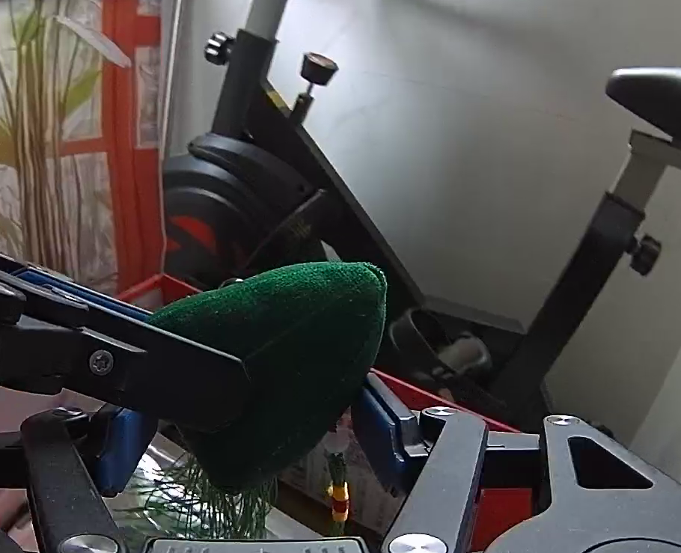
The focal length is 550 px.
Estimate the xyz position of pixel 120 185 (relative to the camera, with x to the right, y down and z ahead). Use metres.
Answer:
(-0.303, -0.125, 0.725)

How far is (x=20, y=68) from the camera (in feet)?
1.709

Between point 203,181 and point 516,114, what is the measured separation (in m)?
0.564

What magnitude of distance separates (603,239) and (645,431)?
563mm

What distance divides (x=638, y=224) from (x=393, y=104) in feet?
1.788

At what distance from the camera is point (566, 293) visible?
734 millimetres

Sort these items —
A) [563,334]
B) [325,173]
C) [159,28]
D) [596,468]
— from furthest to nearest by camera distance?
[325,173] > [563,334] > [159,28] > [596,468]

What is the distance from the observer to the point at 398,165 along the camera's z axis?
42.35 inches

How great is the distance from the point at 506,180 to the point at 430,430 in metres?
0.959

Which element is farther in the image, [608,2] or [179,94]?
[179,94]

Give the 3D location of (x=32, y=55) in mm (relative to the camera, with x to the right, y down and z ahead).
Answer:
(-343, -252, 529)

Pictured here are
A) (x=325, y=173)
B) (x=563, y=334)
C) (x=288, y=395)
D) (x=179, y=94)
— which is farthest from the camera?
(x=179, y=94)

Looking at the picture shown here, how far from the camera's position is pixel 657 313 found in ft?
3.144

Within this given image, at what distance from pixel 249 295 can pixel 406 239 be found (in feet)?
3.320

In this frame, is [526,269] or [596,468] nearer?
[596,468]

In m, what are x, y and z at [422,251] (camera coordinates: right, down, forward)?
(0.164, -0.050, 1.112)

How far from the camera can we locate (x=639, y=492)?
6.8 cm

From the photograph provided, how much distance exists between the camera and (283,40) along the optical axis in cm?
106.5

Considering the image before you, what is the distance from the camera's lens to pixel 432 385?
25.05 inches

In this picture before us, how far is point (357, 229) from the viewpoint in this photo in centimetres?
84.1

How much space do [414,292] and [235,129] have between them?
0.384m

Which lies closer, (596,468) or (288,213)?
(596,468)

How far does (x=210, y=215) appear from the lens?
922 millimetres
